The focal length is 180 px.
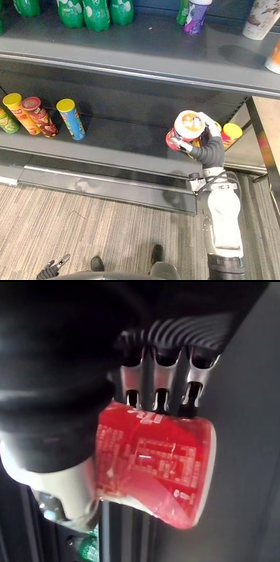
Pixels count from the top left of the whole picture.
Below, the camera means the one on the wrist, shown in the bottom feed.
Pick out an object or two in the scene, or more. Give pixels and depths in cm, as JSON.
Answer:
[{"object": "chips can", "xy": [155, 460], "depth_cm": 9.2}]

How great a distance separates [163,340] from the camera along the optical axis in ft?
0.24

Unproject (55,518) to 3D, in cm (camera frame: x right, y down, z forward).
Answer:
(-3.8, 4.4, 7.8)

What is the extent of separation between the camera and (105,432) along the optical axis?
10.0cm

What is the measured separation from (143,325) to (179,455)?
0.201ft

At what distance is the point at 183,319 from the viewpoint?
0.209 feet

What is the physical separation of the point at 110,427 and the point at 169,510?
54mm

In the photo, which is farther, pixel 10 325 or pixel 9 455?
pixel 9 455

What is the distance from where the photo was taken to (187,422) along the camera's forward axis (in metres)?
0.10

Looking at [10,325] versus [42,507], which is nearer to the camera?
[10,325]

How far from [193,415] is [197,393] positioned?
0.058 feet

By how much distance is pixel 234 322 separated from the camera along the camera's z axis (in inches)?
2.71

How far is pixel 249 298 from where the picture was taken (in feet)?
0.19

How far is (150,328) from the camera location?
0.219 ft

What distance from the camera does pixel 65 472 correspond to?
0.07 meters

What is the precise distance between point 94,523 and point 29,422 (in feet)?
0.22

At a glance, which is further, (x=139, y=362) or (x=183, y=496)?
(x=139, y=362)

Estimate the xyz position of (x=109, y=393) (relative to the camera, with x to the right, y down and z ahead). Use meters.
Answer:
(-0.011, -0.010, 0.061)
